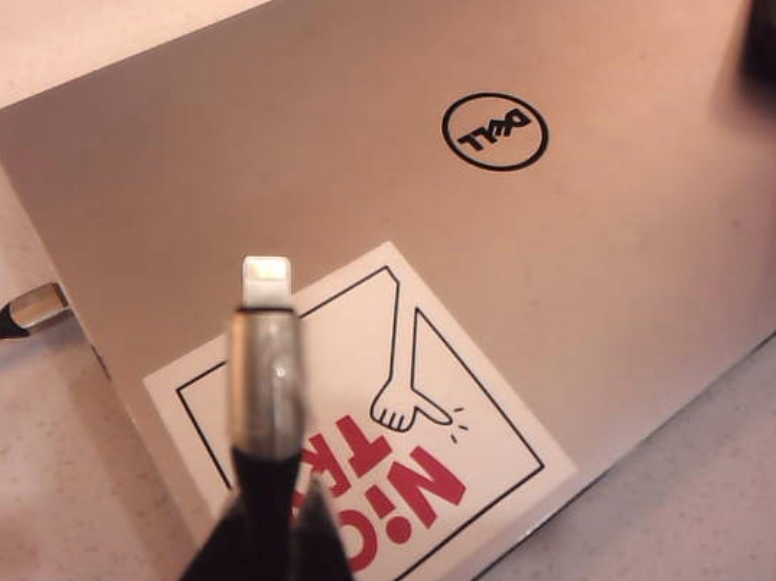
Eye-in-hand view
gripper centering move for the laptop: Right 7.4 cm and up 0.2 cm.
measured fingertip distance to the sticker seen at column 429, row 453: 9.8 cm.
end effector to the laptop axial: 18.8 cm.
